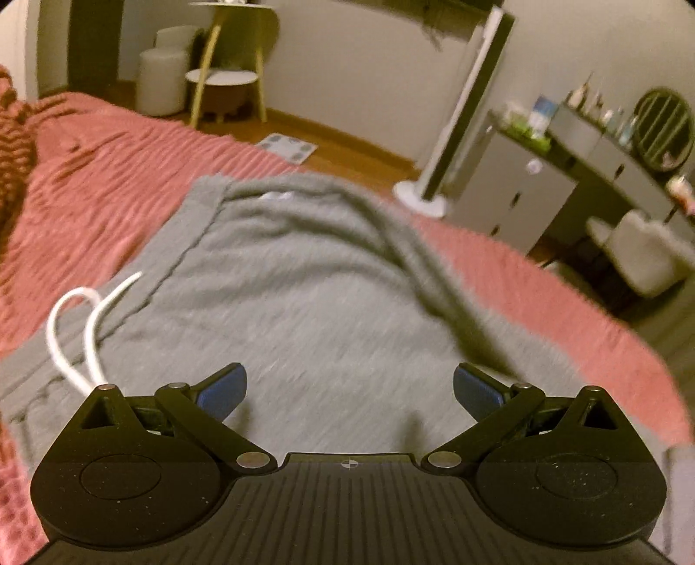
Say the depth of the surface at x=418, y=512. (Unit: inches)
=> approximately 1.8 inches
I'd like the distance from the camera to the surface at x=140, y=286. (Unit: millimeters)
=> approximately 235 millimeters
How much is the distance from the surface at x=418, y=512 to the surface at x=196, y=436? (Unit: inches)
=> approximately 2.1 inches
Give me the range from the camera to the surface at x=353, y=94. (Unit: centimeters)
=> approximately 161.0 centimeters
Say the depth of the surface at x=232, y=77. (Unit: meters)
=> approximately 1.456 meters
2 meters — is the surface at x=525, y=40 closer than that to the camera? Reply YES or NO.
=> YES
